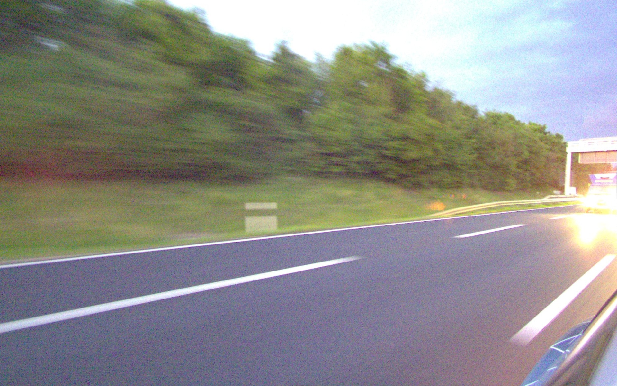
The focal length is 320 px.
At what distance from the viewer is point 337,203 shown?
1841 centimetres

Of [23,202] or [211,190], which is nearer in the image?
[23,202]

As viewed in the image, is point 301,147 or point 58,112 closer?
point 58,112

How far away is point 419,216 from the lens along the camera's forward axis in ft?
57.3

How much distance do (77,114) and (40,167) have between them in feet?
7.35

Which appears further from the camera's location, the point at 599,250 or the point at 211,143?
the point at 211,143

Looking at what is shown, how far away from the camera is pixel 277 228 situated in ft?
38.3

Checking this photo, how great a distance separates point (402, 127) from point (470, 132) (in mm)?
18414

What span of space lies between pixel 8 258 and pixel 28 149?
4838 mm

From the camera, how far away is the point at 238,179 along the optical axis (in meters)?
16.4

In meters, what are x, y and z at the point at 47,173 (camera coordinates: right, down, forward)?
(-9.24, -0.53, 11.48)

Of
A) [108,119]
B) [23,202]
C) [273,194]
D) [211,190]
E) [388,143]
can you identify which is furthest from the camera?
[388,143]

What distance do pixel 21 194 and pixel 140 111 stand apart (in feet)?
16.5

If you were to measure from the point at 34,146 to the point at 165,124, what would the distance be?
5.15 meters

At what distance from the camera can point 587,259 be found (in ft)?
23.0

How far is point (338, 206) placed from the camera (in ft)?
58.8

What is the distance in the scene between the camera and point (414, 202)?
22.9m

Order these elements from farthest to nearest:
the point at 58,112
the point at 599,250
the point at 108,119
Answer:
the point at 108,119
the point at 58,112
the point at 599,250

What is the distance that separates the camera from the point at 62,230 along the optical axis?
9561mm

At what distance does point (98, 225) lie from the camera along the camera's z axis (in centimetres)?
1036

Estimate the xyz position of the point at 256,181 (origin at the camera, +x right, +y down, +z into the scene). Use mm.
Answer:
(-2563, -413, 17273)

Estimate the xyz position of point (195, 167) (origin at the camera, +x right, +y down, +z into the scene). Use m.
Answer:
(-4.88, -0.93, 14.33)

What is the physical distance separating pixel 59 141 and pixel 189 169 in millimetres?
4770
